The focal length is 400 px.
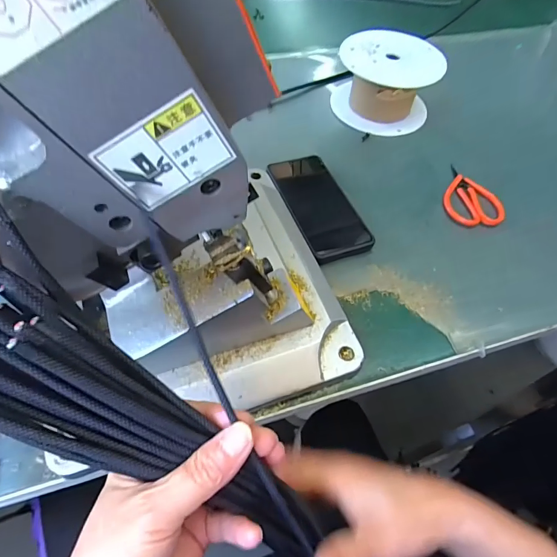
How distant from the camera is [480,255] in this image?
0.469 metres

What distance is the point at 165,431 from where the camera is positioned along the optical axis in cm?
18.3

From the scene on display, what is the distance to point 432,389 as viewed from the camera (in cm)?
124.9

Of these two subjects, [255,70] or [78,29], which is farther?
[255,70]

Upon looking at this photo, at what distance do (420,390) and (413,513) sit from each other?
111.3cm

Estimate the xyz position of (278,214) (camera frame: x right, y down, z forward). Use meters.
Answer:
(0.000, -0.072, 0.448)

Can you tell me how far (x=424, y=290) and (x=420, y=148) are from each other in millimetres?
260

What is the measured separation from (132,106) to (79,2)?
0.036 m

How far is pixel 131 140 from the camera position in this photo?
0.159m

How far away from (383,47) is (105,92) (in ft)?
1.840

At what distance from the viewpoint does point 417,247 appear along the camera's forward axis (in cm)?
46.5

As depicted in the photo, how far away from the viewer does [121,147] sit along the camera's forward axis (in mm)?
160

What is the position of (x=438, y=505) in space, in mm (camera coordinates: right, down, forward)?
(103, 146, 254)

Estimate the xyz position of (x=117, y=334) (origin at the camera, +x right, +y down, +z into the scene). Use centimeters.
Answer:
(-12.6, 4.4, 30.9)

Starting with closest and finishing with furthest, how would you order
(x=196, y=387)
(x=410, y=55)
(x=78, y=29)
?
1. (x=78, y=29)
2. (x=196, y=387)
3. (x=410, y=55)

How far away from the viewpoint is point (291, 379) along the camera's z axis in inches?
13.59

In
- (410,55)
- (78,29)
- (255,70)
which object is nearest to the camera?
(78,29)

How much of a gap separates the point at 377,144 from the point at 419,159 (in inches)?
2.49

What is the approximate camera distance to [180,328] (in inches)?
11.49

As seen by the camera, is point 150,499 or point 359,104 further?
point 359,104

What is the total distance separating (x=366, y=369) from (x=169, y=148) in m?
0.279

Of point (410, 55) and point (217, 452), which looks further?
point (410, 55)

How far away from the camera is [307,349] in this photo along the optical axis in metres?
0.352
